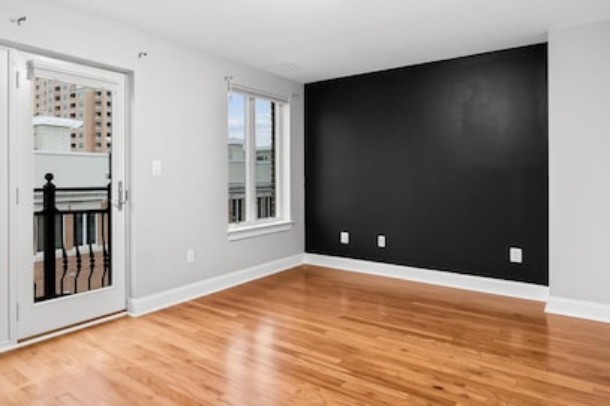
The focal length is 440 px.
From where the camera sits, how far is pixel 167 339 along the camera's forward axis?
125 inches

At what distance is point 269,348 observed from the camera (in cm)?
309

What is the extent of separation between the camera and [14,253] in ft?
9.44

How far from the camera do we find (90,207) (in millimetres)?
3494

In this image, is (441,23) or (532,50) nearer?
(441,23)

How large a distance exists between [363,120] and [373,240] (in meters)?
1.50

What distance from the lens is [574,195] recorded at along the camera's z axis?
4100 millimetres

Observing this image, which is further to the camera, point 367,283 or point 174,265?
point 367,283

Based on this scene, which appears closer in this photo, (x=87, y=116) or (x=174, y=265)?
(x=87, y=116)

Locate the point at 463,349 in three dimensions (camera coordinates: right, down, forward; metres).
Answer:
(1.08, 1.03, 3.21)

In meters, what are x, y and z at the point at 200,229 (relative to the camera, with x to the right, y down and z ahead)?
(-1.10, 0.28, 4.45)

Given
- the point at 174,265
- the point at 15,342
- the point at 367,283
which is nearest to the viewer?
the point at 15,342

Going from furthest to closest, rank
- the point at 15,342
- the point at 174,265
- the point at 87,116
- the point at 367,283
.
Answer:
1. the point at 367,283
2. the point at 174,265
3. the point at 87,116
4. the point at 15,342

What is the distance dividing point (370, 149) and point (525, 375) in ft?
11.0

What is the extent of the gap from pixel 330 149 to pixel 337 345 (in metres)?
3.28

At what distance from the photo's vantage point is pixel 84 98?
3.41 meters

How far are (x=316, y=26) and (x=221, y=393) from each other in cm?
303

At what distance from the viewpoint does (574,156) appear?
13.4 ft

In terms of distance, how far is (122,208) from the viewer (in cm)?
367

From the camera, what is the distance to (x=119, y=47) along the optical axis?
3554 millimetres

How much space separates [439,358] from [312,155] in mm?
3634

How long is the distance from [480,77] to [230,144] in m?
2.75

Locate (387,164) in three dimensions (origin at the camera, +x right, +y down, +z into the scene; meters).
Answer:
(0.96, -0.46, 5.53)
